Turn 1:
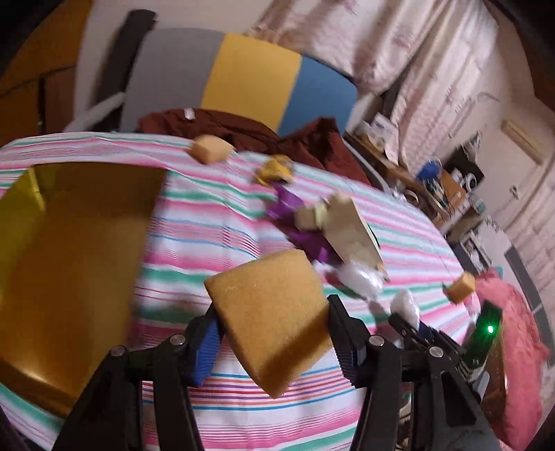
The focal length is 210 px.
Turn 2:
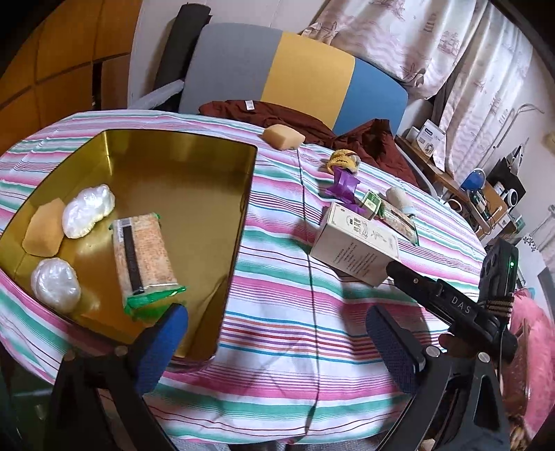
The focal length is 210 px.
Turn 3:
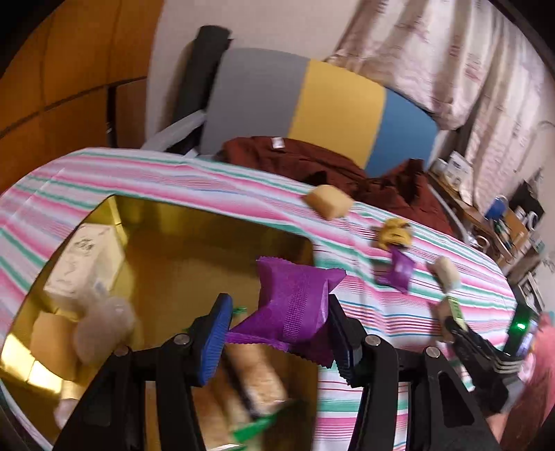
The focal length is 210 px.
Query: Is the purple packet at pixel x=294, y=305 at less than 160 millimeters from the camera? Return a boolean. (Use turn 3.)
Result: True
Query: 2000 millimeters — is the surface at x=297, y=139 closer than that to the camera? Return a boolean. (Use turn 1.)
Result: True
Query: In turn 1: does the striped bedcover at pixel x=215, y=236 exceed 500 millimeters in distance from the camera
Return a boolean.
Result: False
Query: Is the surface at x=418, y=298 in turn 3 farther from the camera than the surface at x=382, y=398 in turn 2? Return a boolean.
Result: True
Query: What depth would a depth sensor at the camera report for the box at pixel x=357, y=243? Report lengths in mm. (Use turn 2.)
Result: 209 millimeters
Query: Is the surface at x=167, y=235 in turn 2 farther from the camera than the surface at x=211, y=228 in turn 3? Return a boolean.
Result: False
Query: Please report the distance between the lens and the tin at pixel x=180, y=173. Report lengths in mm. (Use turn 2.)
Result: 277 millimeters
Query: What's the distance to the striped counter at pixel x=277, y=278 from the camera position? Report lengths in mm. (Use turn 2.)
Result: 213 millimeters
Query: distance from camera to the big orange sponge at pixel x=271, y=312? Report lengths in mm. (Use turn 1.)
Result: 101 millimeters
